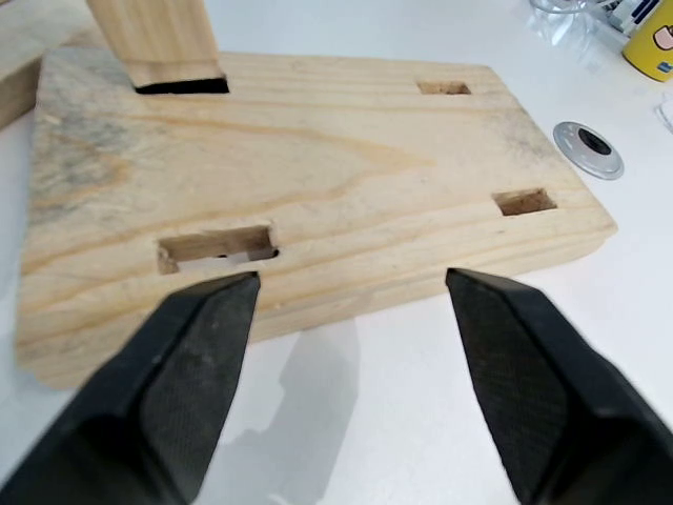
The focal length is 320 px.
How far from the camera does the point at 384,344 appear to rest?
133mm

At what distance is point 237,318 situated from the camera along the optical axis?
0.084m

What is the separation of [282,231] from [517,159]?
0.441 feet

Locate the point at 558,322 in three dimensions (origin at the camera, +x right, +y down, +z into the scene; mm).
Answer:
(42, 11, 62)

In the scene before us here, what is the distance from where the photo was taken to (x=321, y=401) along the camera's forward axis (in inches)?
4.63

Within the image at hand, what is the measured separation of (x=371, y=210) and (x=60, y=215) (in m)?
0.104

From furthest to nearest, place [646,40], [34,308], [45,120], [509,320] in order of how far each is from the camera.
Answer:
[646,40]
[45,120]
[34,308]
[509,320]

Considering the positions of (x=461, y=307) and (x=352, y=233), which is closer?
(x=461, y=307)

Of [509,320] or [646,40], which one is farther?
[646,40]

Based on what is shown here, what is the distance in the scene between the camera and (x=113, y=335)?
89 mm

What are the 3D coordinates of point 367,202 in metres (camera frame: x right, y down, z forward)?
(0.010, -0.026, 0.130)

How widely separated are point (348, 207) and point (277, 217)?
0.029m

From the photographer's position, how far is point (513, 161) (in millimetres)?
168

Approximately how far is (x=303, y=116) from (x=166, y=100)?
0.185ft

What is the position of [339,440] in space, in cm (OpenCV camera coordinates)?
(-0.1, 6.1, 11.3)

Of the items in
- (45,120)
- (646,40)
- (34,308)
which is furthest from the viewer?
(646,40)

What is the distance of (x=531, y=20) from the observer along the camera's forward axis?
1.197ft

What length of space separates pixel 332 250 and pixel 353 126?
7.1 cm

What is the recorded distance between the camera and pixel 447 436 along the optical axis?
12.1 cm

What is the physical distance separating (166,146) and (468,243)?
12.4 cm

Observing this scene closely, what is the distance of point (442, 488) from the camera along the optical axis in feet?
0.366

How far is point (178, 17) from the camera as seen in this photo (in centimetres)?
11.1

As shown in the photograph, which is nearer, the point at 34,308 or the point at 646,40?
the point at 34,308
